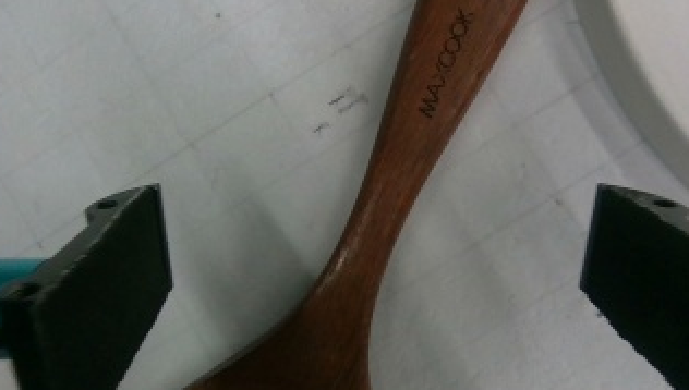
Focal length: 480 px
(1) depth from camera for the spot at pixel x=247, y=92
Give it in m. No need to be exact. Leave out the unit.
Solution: 0.12
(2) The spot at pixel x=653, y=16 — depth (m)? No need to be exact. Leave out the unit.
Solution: 0.10
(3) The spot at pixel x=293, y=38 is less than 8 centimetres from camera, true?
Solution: no
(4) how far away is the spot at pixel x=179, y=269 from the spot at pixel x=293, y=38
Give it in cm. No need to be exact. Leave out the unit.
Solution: 6
